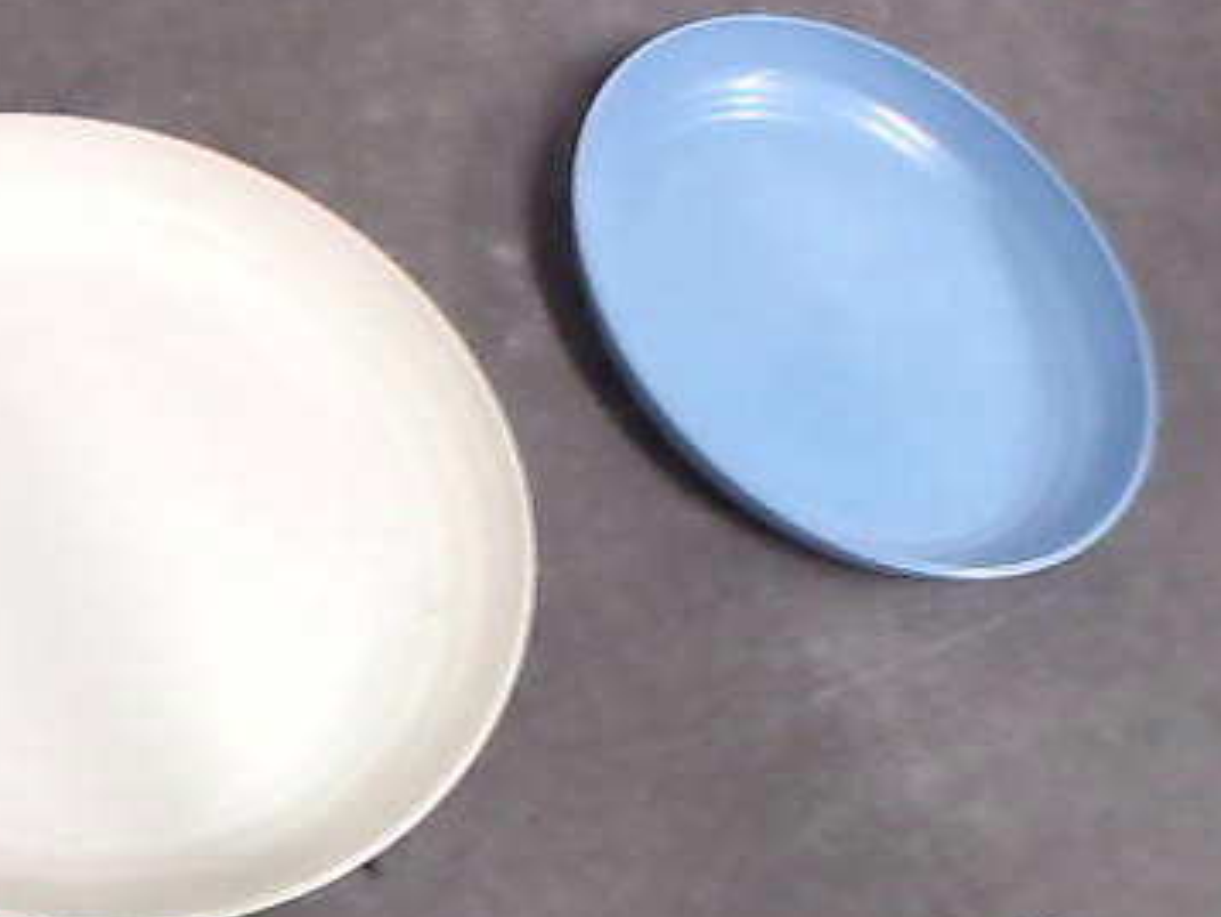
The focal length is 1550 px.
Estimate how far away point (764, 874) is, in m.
0.394
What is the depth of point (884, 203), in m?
0.512
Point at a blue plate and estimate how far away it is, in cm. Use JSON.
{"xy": [860, 299], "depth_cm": 49.0}
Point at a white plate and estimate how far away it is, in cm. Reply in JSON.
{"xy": [56, 508], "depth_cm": 36.2}
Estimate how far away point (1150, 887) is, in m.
0.439
